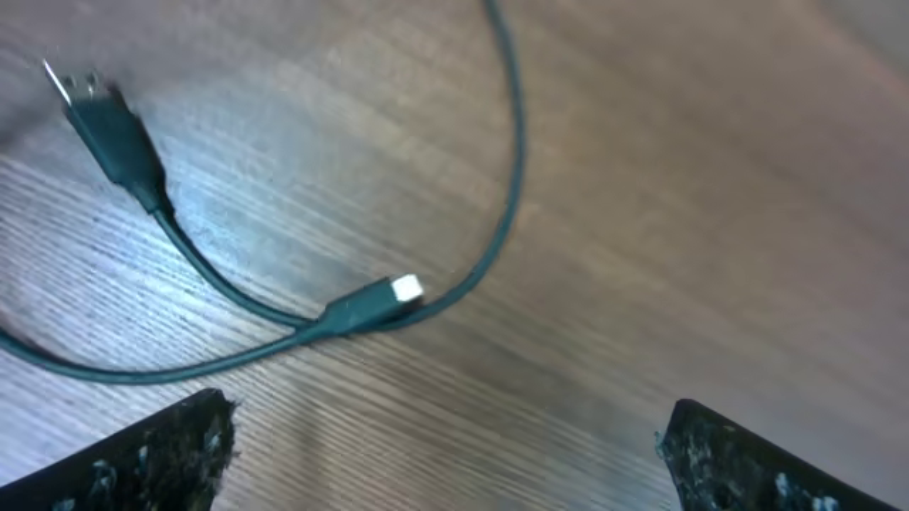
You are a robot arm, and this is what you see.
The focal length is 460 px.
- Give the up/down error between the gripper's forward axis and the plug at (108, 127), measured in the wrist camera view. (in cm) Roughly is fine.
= up by 5
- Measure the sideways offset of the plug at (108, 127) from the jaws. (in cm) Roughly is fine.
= left by 11
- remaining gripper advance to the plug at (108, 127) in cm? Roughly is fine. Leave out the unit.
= 7
